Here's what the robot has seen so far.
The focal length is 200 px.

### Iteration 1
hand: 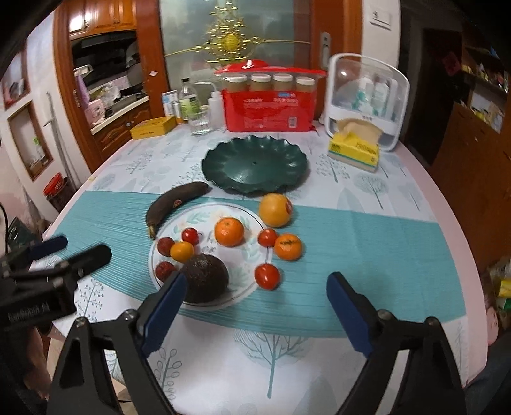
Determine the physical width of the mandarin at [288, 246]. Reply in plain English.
Probably around 41 mm.
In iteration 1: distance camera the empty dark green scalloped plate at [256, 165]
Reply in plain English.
About 440 mm.

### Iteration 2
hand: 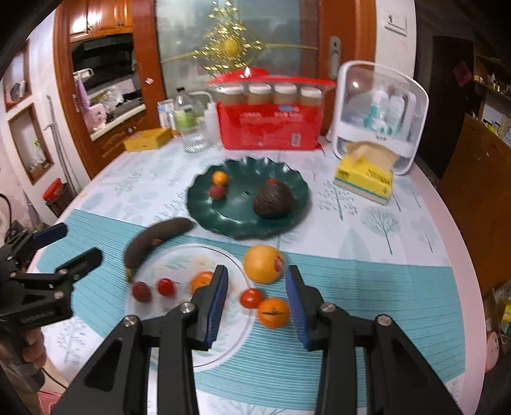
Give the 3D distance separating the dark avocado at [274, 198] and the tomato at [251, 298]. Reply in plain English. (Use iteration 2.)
roughly 160 mm
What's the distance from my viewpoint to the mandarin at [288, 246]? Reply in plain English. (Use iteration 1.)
Its depth is about 261 mm.
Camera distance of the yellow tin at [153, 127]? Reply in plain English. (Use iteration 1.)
620 mm or so.
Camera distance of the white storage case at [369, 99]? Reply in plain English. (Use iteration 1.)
It's about 462 mm away.
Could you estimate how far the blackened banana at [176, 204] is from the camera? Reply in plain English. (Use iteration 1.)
Estimated at 352 mm.
